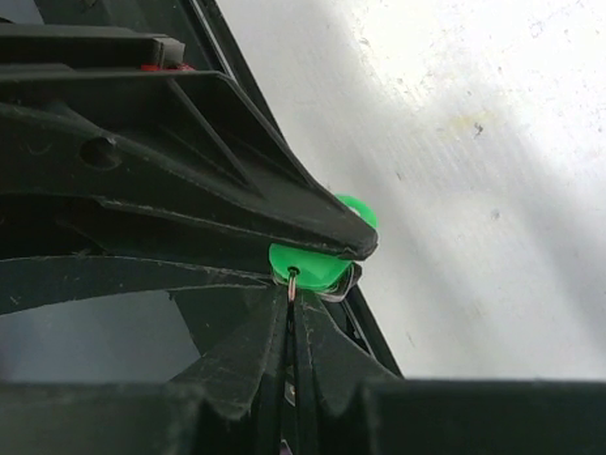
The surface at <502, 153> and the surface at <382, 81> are 78mm apart.
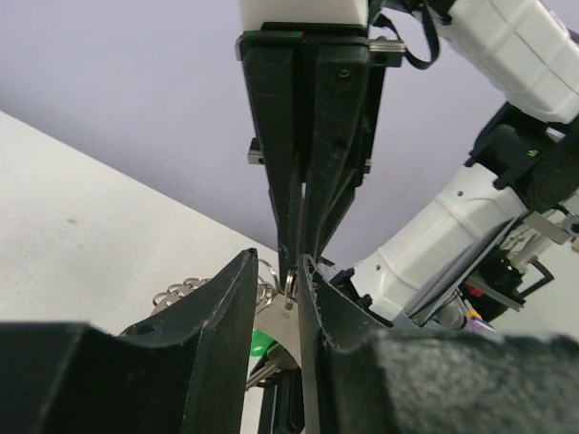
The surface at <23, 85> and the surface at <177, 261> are 454mm apart.
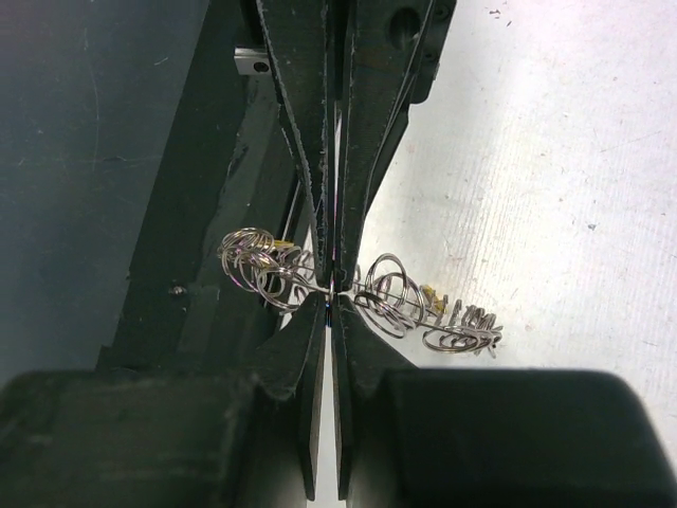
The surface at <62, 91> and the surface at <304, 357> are 478mm apart.
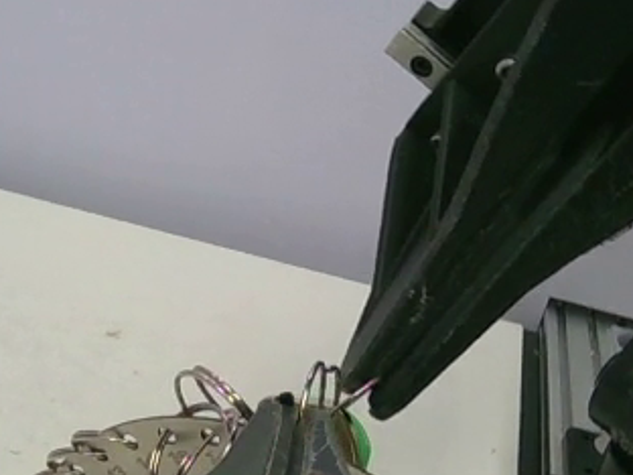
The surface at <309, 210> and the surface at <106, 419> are 337mm apart.
